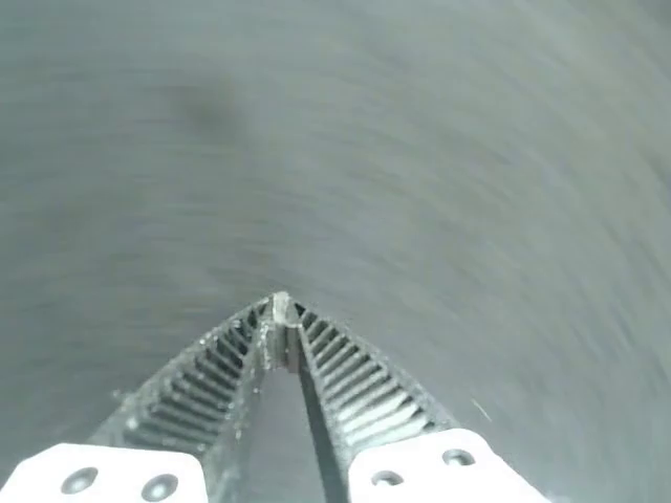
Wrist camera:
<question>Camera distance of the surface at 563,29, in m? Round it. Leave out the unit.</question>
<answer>0.14</answer>
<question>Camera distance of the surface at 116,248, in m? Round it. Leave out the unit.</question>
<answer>0.13</answer>
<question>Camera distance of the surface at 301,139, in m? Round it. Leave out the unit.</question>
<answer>0.13</answer>
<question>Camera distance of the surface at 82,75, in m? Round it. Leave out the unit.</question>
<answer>0.13</answer>
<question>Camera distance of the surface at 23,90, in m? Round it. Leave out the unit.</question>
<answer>0.12</answer>
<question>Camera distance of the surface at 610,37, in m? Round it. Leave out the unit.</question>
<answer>0.14</answer>
